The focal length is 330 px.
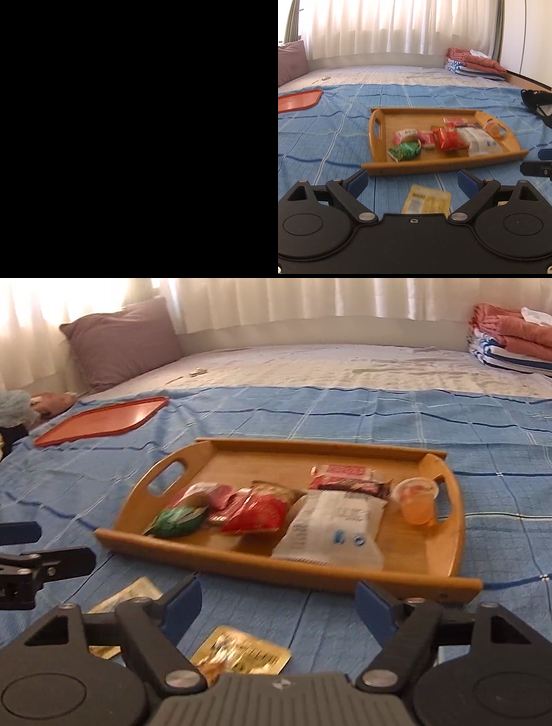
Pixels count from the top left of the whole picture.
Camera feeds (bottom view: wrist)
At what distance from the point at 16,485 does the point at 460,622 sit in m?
0.730

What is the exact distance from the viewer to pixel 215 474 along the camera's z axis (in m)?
0.450

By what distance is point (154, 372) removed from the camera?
1417 millimetres

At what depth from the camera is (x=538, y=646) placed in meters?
0.055

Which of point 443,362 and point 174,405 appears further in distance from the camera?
point 443,362

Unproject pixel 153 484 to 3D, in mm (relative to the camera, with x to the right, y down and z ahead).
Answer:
(-166, -23, 437)

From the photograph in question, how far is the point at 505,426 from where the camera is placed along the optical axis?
0.526 metres

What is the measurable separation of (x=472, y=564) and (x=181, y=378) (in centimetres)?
115.7

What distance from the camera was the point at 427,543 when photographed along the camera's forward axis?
294mm

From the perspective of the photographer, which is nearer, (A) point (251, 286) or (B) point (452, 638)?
(B) point (452, 638)

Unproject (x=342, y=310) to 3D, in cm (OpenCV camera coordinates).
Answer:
(30.9, -89.9, 139.0)

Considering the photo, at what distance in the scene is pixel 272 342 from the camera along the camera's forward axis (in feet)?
5.244

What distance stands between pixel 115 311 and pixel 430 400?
1526mm

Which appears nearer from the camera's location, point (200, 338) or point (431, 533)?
point (431, 533)

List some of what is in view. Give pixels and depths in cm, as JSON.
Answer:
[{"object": "dark-and-red bar", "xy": [348, 479], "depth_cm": 37.8}]

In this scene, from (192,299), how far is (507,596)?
6.218 ft

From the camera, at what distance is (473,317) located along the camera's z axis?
1.212 m

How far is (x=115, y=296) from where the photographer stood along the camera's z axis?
4.573 feet
